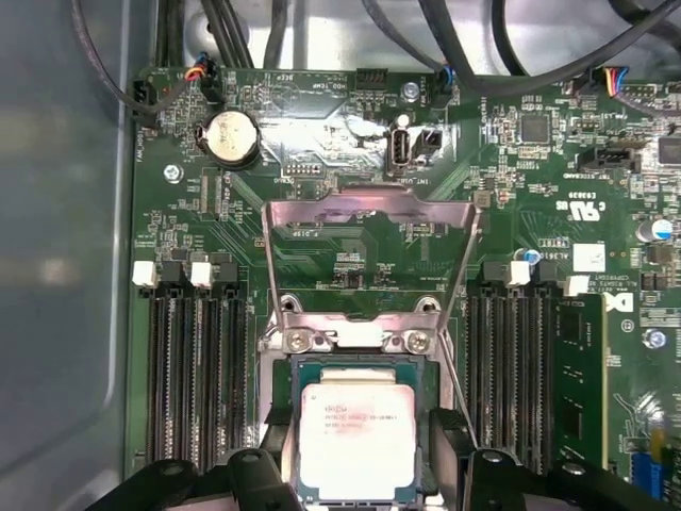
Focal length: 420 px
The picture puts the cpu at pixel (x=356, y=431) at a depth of 16 centimeters.
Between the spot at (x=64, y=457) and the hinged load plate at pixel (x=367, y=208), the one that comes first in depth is the spot at (x=64, y=457).
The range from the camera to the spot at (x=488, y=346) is 17 centimeters.
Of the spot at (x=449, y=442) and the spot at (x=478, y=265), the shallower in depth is the spot at (x=449, y=442).
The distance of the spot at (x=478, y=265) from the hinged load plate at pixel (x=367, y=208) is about 5 centimeters.
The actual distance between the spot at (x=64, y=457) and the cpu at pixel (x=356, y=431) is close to 10 centimeters.
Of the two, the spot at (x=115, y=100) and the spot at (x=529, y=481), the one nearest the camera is the spot at (x=529, y=481).
